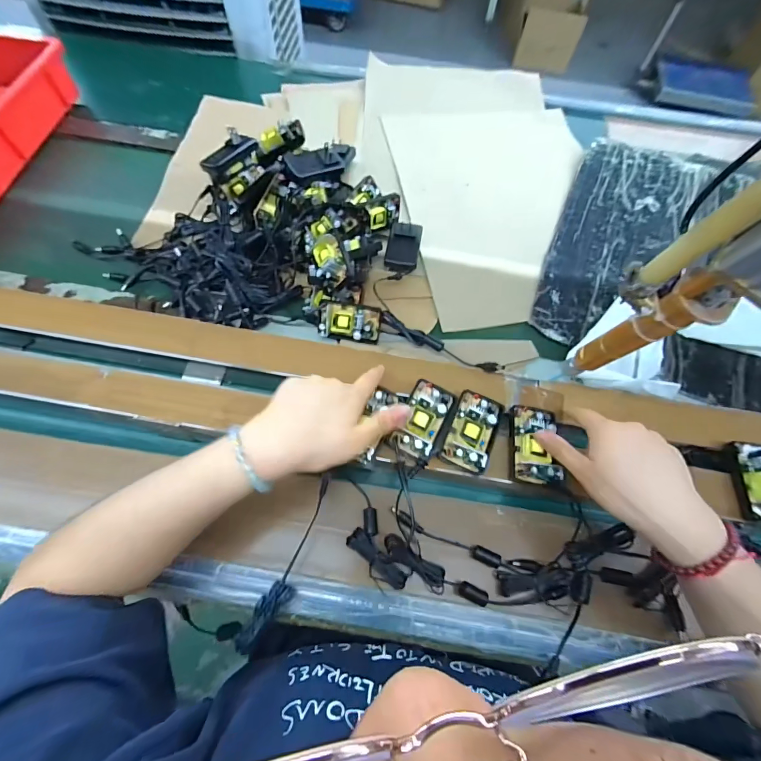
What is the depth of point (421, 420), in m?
0.36
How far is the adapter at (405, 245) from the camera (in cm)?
53.6
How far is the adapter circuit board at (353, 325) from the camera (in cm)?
46.8
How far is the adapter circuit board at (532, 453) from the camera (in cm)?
37.0
